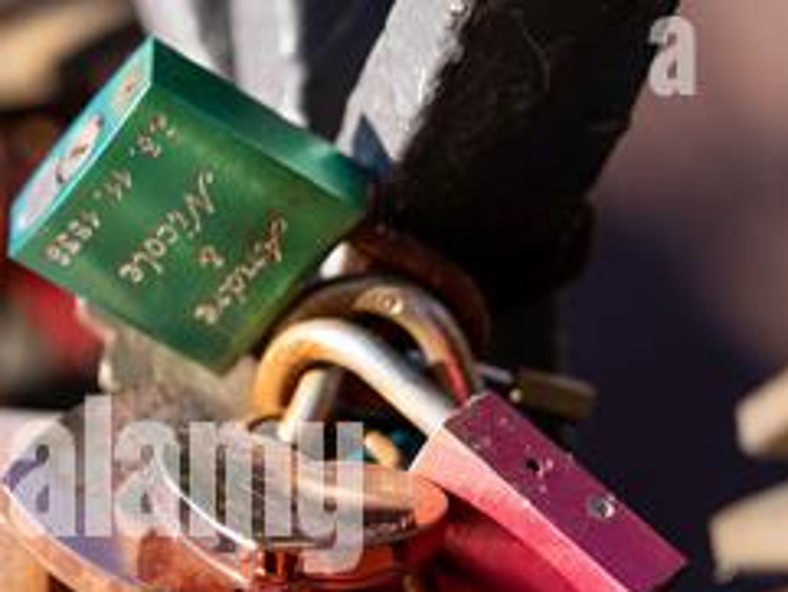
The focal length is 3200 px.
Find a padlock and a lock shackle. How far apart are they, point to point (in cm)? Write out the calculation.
Padlock: at (501, 508), depth ≈ 37.5 cm
Lock shackle: at (351, 358), depth ≈ 39.8 cm
Offset in the image plane ≈ 2.5 cm
Depth offset = 39.8 − 37.5 = 2.3 cm
Distance = √(offset in the image plane² + depth offset²) = √(2.5² + 2.3²) = 3.4 cm
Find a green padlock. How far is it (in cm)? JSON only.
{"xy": [184, 207], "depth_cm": 39.4}
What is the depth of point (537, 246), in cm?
43.1
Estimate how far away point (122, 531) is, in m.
0.379
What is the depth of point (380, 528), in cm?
36.6
